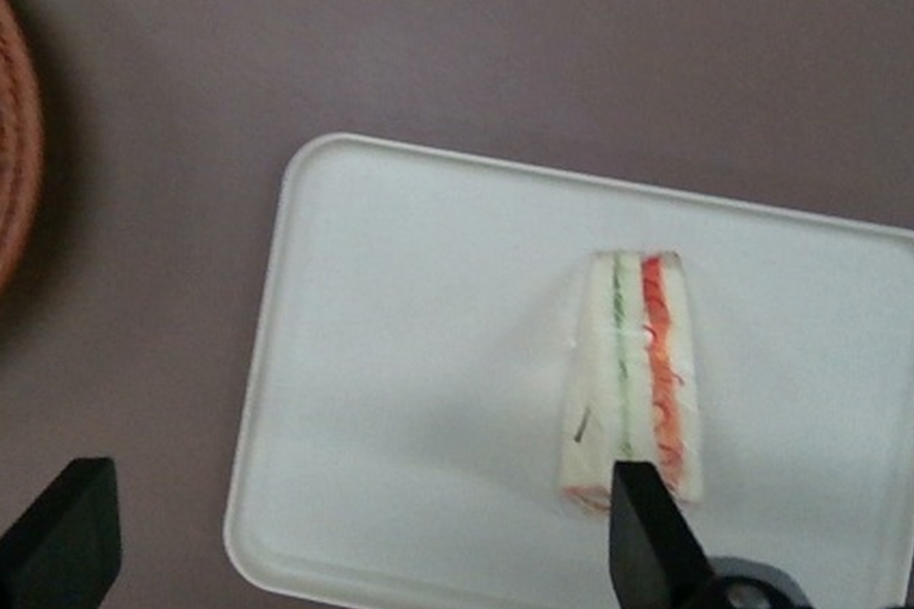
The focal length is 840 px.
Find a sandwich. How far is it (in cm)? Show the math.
Location: (632, 379)
Edges: (565, 382), (696, 382)
Apparent span = 696 - 565 = 131 px
Real span ≈ 7.2 cm
Depth = focal length * real span / apparent span = 840 * 7.2 / 131 = 46.2 cm
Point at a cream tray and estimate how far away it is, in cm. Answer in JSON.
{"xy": [409, 387], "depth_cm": 48.2}
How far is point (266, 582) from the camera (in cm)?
48.4
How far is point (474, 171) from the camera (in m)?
0.481
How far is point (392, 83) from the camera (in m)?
0.489
